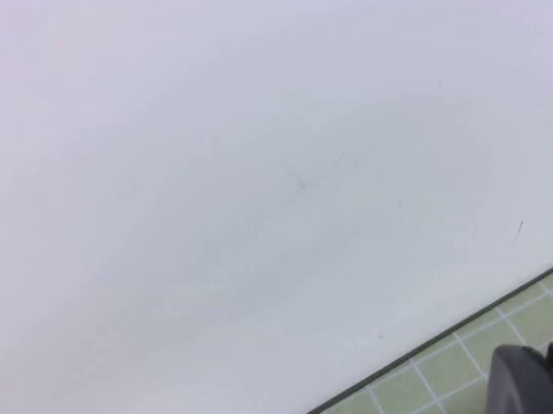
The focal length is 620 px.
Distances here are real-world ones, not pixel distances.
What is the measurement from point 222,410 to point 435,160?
0.28 metres

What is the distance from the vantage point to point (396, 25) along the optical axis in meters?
0.36

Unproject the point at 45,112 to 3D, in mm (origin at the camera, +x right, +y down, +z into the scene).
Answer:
(-111, -45, 308)

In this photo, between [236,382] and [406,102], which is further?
[236,382]

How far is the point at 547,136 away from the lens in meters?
0.49

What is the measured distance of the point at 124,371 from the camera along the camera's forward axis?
1.479 ft

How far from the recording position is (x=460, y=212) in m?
0.50

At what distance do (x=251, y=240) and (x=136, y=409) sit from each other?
0.17 metres

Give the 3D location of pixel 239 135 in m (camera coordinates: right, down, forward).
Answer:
(-0.021, -0.041, 0.363)

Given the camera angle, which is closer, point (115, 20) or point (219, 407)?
point (115, 20)

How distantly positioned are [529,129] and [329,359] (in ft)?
0.84

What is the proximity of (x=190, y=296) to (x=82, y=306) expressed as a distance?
7.1 centimetres

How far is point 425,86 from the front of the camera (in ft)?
1.32

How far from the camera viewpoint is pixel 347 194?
1.418 ft

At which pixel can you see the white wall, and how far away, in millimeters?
(224, 182), 380 millimeters

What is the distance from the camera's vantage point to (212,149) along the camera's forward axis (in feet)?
1.19

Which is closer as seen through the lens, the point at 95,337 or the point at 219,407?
the point at 95,337

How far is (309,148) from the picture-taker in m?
0.39
